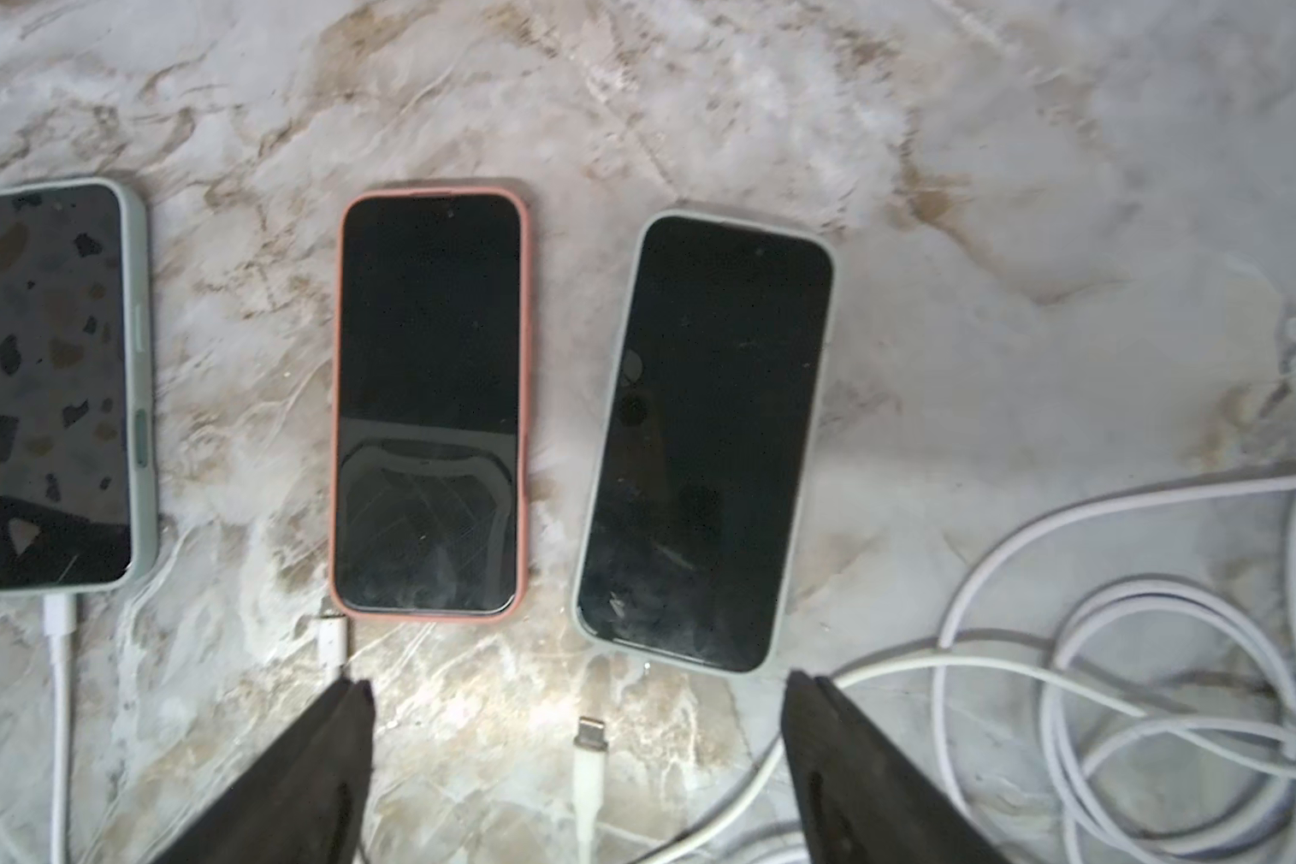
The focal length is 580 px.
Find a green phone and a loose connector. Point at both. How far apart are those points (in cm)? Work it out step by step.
Green phone: pixel (709, 442), depth ≈ 20.4 cm
Loose connector: pixel (587, 736), depth ≈ 20.7 cm
Gap in the image plane ≈ 10.8 cm
Depth gap = 20.7 - 20.4 = 0.3 cm
Straight-line distance = √(gap in the image plane² + depth gap²) = √(10.8² + 0.3²) = 10.8 cm
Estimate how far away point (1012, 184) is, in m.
0.214
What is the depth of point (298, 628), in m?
0.221
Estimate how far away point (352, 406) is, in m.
0.215
